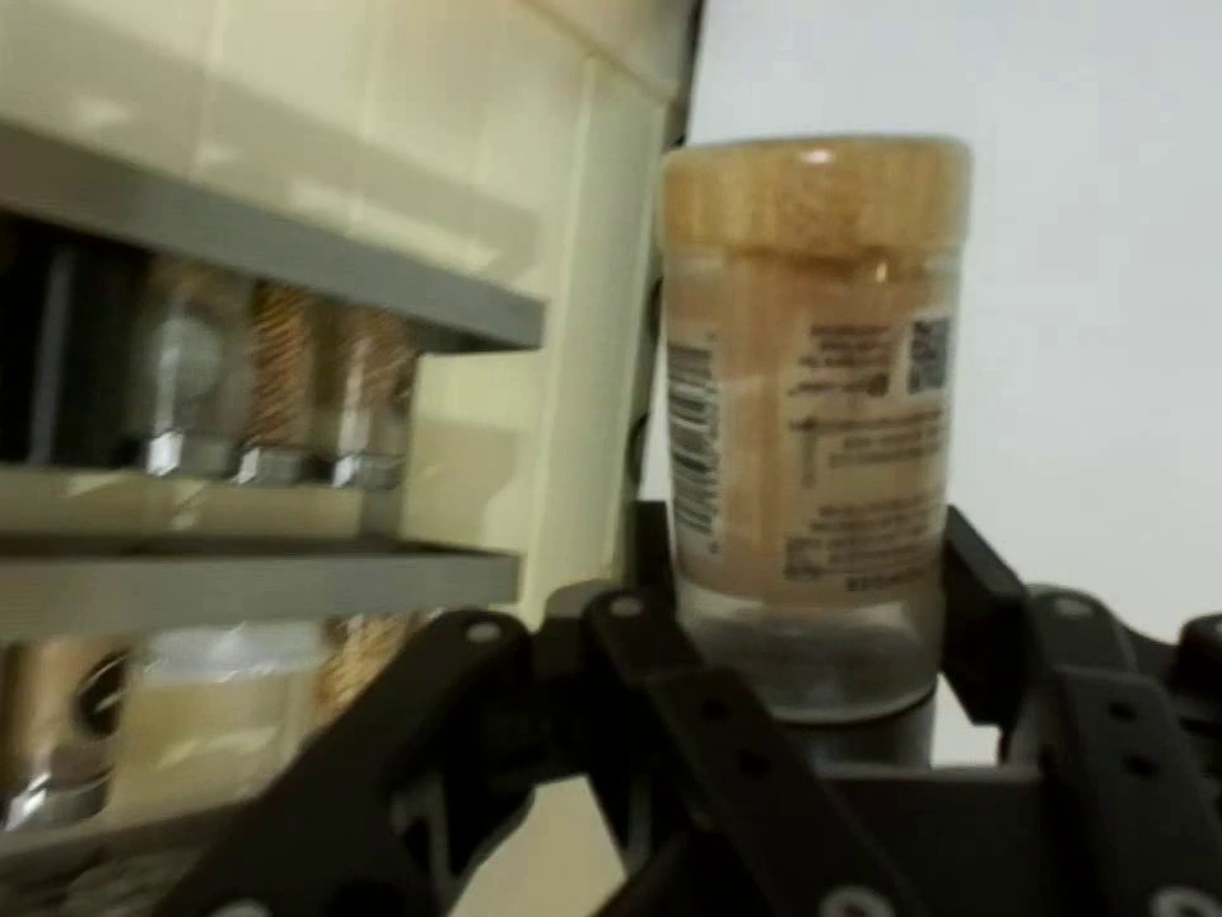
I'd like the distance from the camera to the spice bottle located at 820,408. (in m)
0.12 m

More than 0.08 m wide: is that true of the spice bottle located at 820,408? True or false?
false

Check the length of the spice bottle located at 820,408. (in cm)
8 cm

